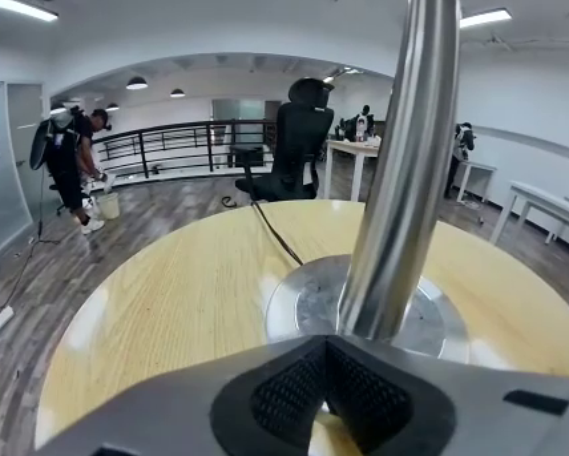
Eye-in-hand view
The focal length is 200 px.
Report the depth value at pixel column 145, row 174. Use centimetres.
347.8
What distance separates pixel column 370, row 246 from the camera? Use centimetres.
9.5
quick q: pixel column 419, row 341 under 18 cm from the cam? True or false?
True.
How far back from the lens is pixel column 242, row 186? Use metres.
1.499
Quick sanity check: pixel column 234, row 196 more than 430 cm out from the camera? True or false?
False.
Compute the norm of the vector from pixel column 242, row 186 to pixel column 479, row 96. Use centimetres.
454.9
